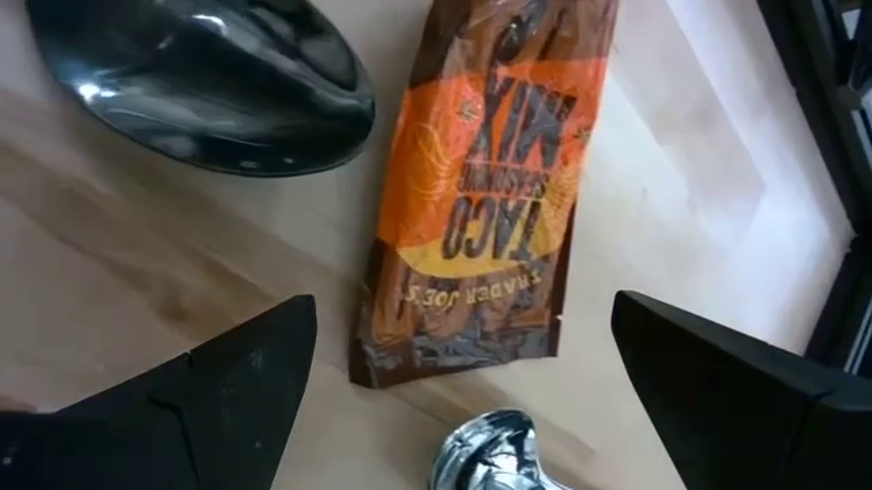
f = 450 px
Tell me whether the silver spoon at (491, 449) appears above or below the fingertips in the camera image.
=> Below.
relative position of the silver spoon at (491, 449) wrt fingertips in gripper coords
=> 0 in right, 2 in down, 0 in forward.
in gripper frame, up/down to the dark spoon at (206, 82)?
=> 2 in up.
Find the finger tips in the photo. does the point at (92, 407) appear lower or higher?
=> Lower.
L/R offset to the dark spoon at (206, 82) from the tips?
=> 2 in left.
